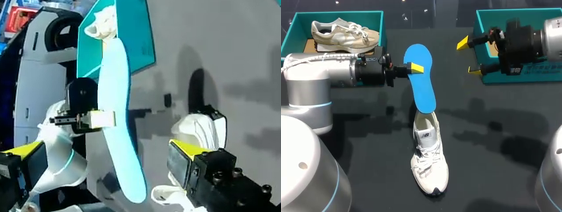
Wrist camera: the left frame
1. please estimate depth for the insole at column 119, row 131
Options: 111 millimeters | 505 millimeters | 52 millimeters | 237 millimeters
237 millimeters
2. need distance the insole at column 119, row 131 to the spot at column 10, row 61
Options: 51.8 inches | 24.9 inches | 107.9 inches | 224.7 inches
107.9 inches
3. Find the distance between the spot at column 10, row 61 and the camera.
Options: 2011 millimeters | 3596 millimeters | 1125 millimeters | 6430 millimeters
2011 millimeters
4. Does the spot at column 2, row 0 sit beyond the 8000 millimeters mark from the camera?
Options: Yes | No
No
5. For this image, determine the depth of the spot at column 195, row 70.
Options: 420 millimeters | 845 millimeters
420 millimeters
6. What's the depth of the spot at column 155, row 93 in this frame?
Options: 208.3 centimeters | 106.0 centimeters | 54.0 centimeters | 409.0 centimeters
54.0 centimeters
